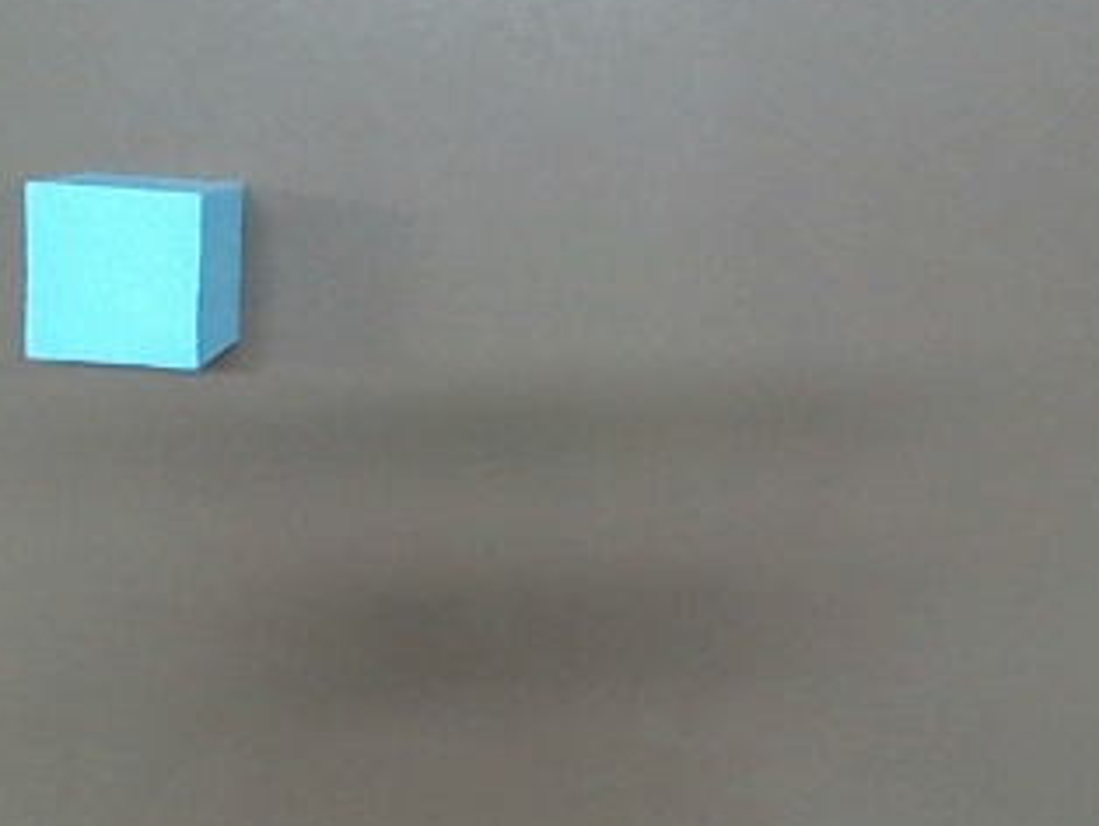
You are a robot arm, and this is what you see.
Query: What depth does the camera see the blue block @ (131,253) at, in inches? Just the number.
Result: 17.9
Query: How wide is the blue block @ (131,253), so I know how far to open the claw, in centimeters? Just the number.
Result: 7.2
